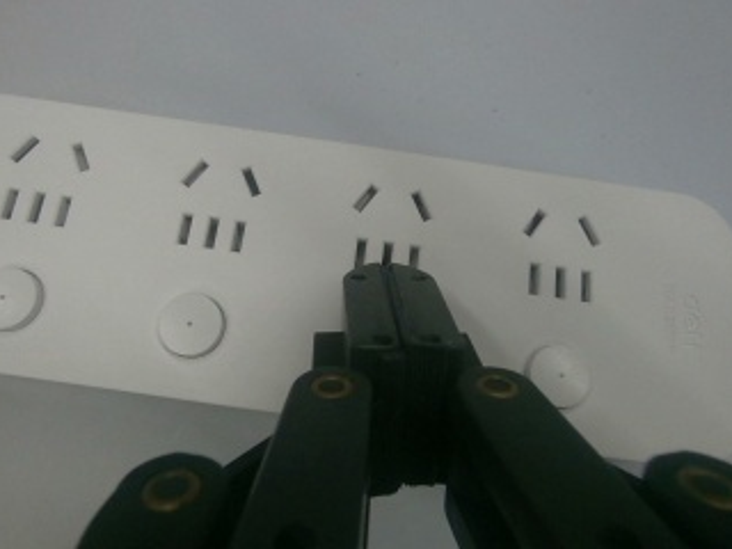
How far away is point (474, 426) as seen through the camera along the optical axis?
0.215 feet

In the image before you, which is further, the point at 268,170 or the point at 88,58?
the point at 88,58

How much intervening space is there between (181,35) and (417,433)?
150 mm

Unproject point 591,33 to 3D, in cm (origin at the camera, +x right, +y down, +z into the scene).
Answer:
(7.8, -8.4, 17.8)

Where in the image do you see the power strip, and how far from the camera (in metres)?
(131, 229), 0.112 metres

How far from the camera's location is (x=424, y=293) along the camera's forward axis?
0.086 metres

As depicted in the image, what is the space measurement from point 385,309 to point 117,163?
7.8 cm

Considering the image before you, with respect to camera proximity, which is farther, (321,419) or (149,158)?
(149,158)

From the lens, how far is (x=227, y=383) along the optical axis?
4.18 inches

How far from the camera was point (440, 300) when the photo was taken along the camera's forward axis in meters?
0.085

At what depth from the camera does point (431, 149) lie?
0.527 ft

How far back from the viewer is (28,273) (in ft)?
0.348

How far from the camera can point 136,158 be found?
11.6 cm

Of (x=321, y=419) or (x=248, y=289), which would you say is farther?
(x=248, y=289)

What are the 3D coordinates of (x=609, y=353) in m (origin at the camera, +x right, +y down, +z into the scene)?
(0.055, 0.018, 0.117)

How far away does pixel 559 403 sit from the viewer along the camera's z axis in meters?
0.112

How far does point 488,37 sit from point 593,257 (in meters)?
0.093

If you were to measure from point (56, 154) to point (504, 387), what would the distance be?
11.2 cm
